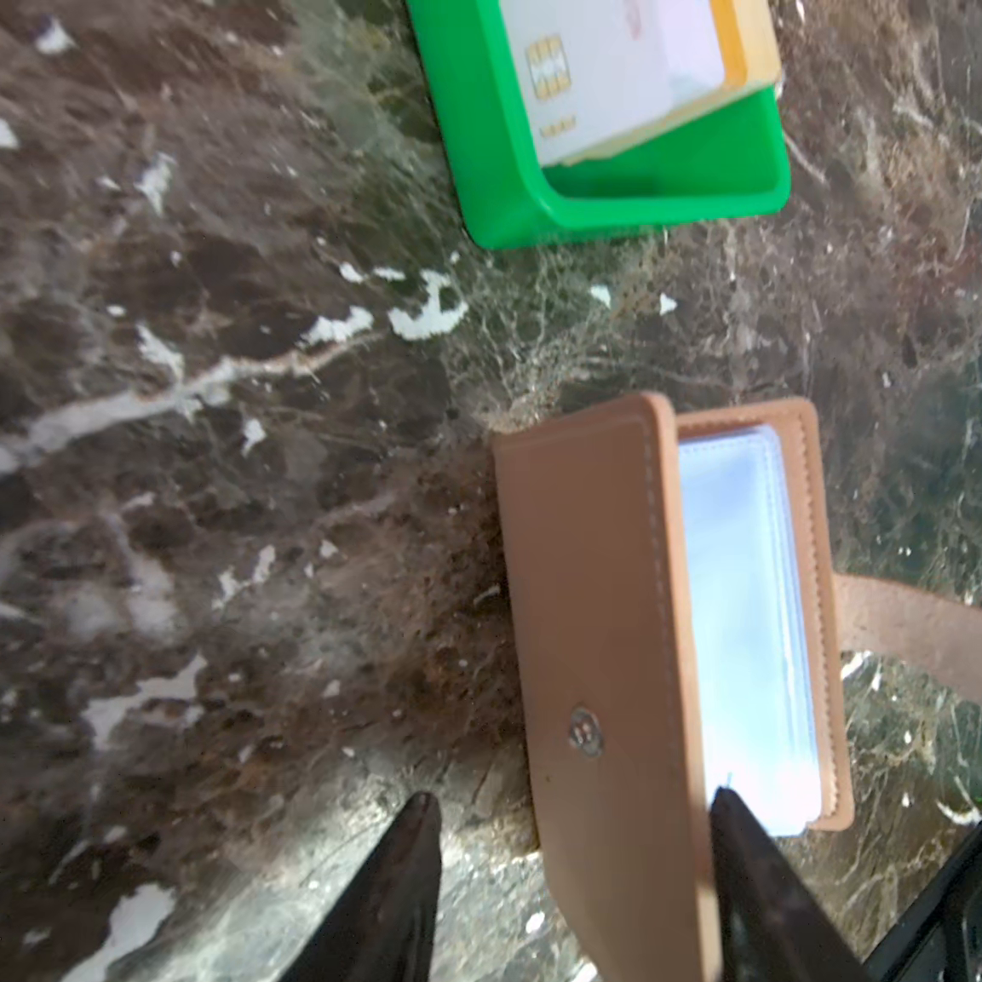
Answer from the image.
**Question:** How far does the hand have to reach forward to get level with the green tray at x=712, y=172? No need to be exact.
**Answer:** That'd be 5 in.

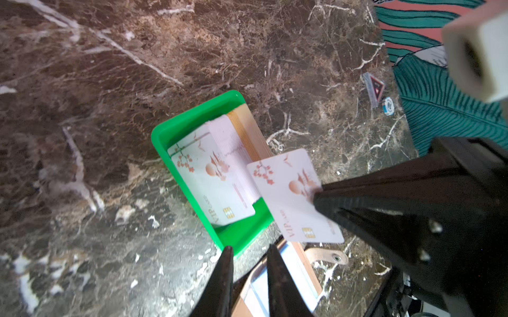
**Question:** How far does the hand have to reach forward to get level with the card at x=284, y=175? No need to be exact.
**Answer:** That'd be 2 in.

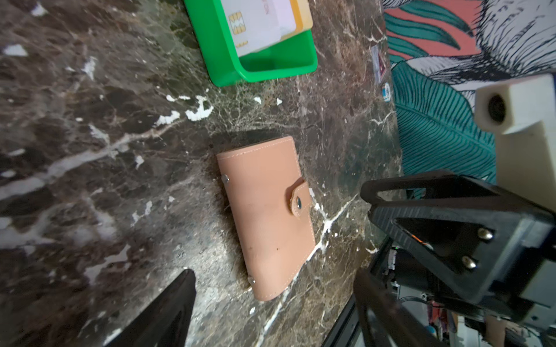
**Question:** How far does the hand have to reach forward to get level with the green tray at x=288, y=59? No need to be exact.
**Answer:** That'd be 6 in.

